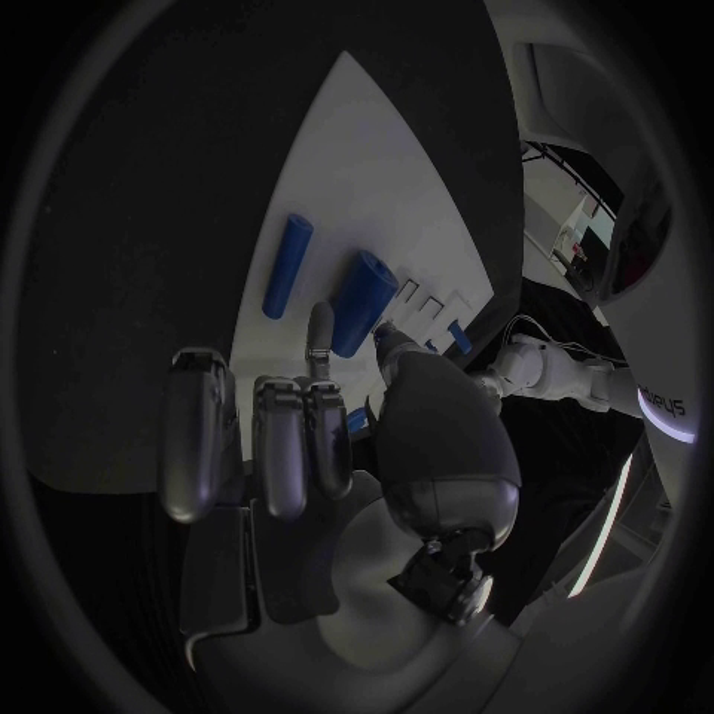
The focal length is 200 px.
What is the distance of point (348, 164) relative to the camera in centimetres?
8.7

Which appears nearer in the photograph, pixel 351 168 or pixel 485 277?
pixel 351 168

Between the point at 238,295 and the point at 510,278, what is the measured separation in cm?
45.9

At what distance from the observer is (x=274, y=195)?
0.081 meters

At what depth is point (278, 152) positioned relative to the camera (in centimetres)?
7.1

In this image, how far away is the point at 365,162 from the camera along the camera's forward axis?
0.090 metres

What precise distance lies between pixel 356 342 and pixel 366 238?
0.193 feet

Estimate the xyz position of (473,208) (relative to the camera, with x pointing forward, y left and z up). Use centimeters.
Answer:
(15.1, -11.7, 11.3)

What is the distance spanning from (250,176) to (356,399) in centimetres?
26.3

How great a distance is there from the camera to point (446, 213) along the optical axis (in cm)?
14.1

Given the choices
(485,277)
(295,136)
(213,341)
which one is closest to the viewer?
(295,136)

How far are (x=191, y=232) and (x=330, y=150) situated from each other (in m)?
0.076

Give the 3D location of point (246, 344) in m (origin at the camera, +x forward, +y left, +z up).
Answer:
(0.132, 0.076, 0.007)

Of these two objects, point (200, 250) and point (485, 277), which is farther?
point (485, 277)

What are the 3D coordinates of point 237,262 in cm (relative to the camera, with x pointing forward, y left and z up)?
(9.5, 6.3, 4.1)

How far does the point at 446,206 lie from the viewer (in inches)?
5.35

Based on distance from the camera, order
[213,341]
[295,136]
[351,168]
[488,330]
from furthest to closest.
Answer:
[488,330] → [213,341] → [351,168] → [295,136]

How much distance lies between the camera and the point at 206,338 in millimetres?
113

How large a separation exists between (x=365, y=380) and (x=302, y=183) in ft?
0.698

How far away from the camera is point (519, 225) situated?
21.0cm

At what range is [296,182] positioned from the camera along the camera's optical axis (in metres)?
0.082

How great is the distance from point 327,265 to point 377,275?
0.108 ft

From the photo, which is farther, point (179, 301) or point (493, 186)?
point (493, 186)
